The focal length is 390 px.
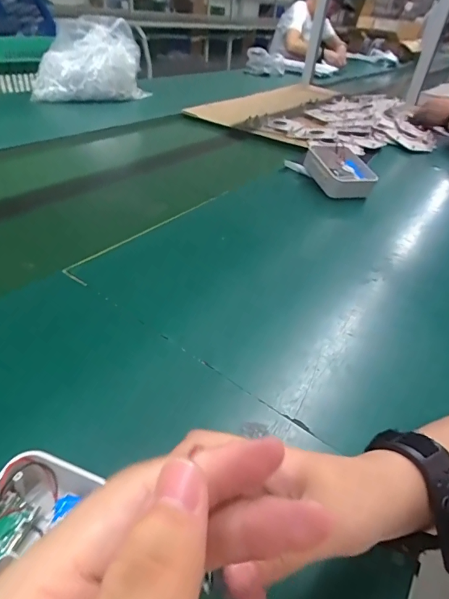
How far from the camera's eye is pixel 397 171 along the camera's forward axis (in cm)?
97.7

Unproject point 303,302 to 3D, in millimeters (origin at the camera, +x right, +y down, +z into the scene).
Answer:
(182, 8, 898)

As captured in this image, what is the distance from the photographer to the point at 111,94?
1.08 meters

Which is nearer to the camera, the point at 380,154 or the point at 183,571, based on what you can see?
the point at 183,571

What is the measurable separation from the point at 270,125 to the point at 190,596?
1061mm

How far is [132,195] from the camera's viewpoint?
66.9cm

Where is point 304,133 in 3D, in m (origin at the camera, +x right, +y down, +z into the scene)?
(0.202, -0.422, 0.983)

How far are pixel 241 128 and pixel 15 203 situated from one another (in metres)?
0.67

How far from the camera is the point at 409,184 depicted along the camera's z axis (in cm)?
99.8

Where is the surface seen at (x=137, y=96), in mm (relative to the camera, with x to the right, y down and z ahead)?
(-265, -619, 1172)

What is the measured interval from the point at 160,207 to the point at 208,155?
0.33 m

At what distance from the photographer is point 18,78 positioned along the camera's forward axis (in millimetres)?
1097

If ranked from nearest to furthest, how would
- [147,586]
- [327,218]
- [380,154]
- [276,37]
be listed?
[147,586] < [327,218] < [380,154] < [276,37]

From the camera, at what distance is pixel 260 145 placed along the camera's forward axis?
95.6 cm

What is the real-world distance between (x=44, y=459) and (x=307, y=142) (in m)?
0.92

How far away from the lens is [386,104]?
1.18 meters

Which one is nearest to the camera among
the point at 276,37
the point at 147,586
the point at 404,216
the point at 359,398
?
the point at 147,586

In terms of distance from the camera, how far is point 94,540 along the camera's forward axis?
3.30 inches

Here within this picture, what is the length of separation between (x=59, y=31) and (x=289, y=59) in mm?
1088

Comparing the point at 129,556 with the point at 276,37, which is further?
the point at 276,37

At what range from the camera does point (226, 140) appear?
0.97m

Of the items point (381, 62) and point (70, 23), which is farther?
point (381, 62)

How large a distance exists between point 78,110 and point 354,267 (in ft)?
2.73
